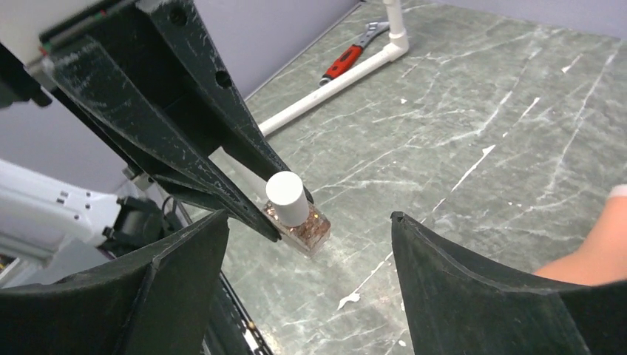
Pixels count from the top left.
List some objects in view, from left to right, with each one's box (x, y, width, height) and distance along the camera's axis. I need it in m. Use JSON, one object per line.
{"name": "white plastic pipe", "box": [217, 0, 192, 197], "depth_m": 0.634}
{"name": "white plastic pipe", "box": [266, 172, 43, 55], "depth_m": 0.136}
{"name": "red adjustable wrench", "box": [319, 18, 70, 69], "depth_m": 0.693}
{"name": "orange object", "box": [322, 44, 41, 37], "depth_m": 0.693}
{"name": "orange object", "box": [535, 185, 92, 100], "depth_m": 0.323}

